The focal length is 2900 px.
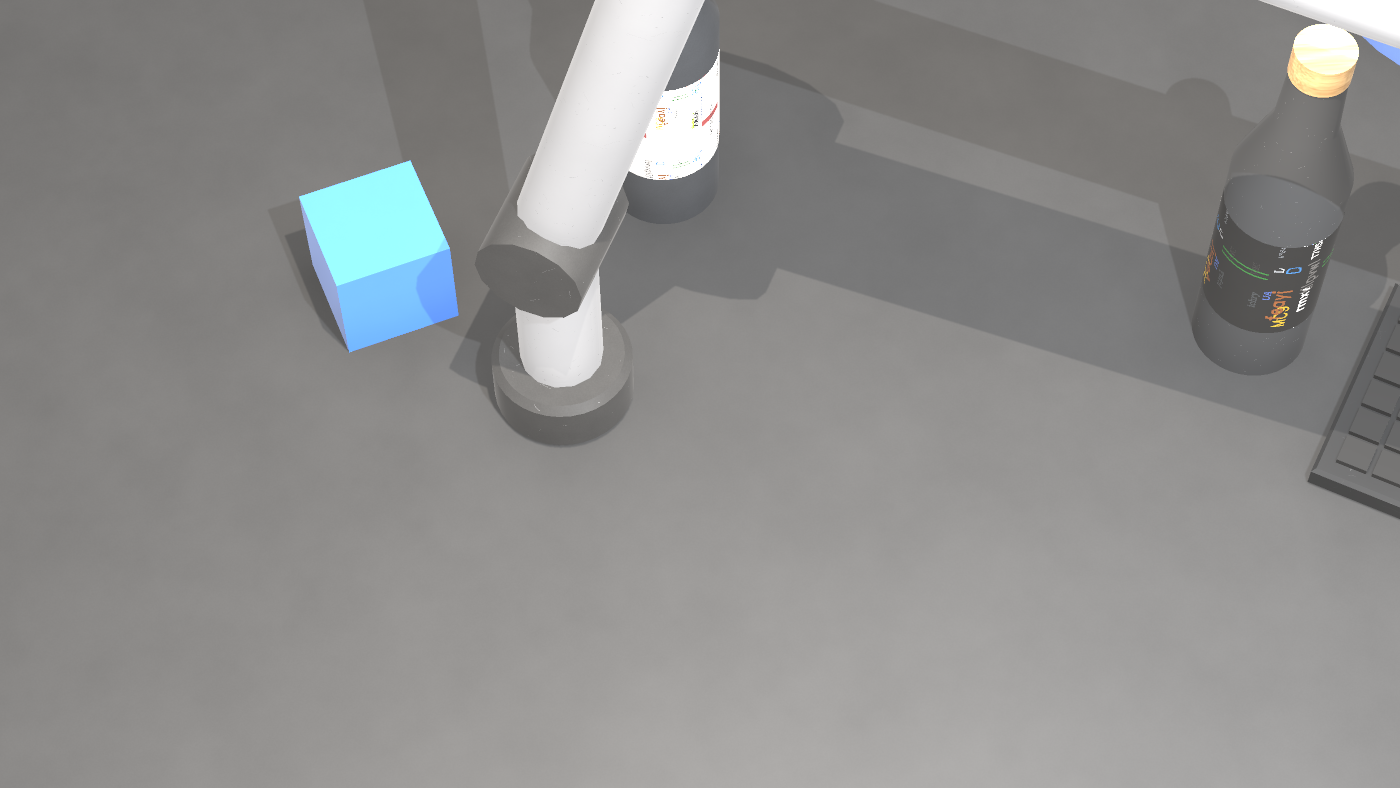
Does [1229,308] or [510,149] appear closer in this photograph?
[1229,308]

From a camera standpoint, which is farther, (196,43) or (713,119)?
(196,43)

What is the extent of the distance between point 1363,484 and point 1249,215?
15.8 cm

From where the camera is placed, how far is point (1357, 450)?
4.841ft

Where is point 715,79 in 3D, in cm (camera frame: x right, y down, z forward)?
(0.8, -16.2, 150.0)

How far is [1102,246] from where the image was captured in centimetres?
156.5

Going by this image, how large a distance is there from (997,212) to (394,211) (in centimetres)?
32.8

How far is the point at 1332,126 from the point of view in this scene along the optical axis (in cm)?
137.0

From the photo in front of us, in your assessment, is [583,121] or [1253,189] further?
[1253,189]

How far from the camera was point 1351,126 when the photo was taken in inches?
63.33

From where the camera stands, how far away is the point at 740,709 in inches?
55.79

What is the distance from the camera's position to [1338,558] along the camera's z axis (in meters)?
1.46

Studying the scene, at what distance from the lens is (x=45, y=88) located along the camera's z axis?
1.63 m

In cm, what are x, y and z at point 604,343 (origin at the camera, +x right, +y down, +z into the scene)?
(-4.9, -2.6, 149.1)

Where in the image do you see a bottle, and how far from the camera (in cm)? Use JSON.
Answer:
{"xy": [1280, 214], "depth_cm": 140.4}

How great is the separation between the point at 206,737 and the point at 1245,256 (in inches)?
22.15

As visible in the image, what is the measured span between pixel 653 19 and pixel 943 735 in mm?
406

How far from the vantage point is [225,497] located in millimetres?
1483
